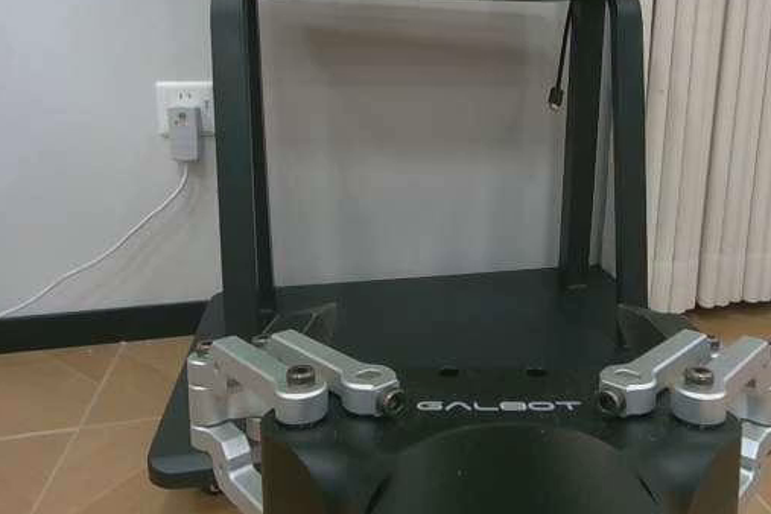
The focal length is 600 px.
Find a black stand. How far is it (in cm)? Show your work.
Location: (251, 304)
Edges: (214, 81), (641, 64)
Size in the image = √((641 - 214)² + (81 - 64)²) = 427 px
Actual size ≈ 54.9 cm
Distance = focal length · actual size / size in the image = 600 · 54.9 / 427 = 77.1 cm
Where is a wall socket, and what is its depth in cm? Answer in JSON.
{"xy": [171, 92], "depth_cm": 92.5}
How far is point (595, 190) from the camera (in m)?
1.072
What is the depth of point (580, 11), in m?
0.925
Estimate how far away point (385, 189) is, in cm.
105.4
